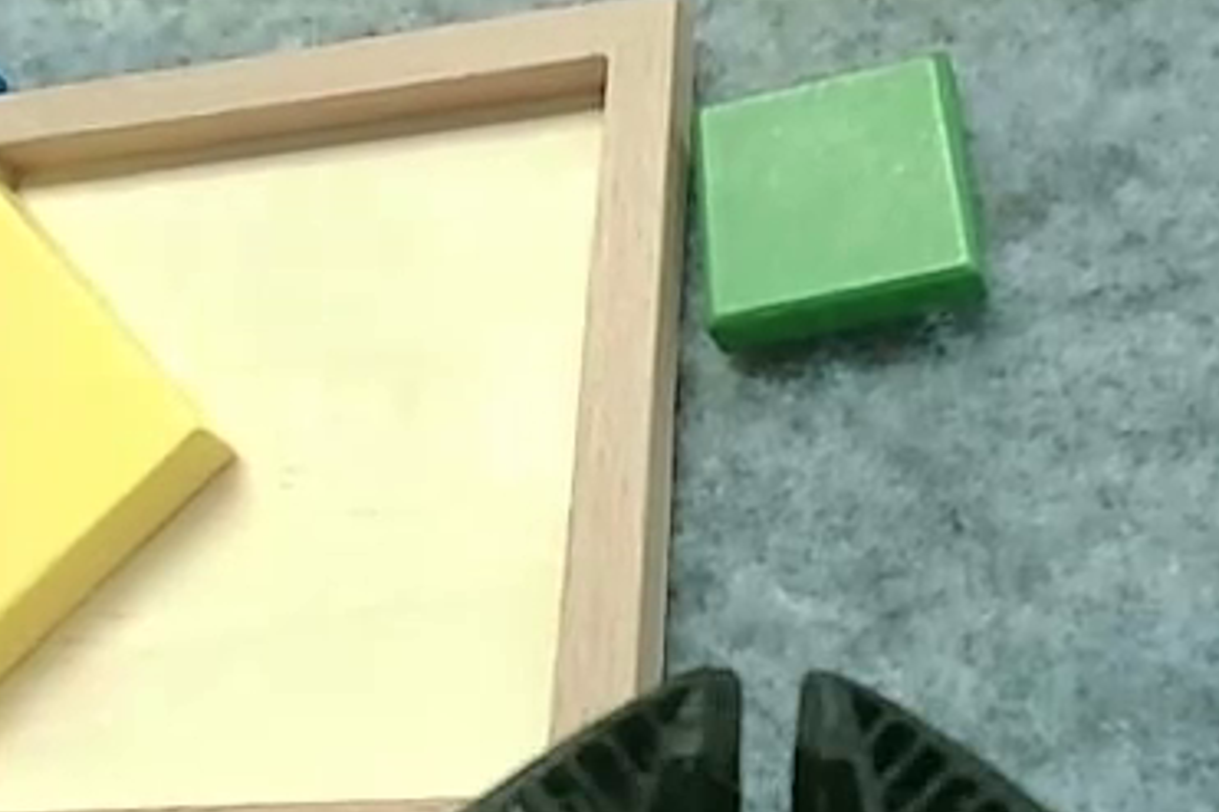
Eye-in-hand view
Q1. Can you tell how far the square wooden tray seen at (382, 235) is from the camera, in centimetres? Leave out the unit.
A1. 21.1

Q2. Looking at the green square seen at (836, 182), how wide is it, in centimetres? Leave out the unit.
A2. 3.4

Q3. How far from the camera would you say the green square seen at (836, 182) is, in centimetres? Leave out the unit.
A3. 18.7

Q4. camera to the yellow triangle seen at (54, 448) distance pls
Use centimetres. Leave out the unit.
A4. 19.7

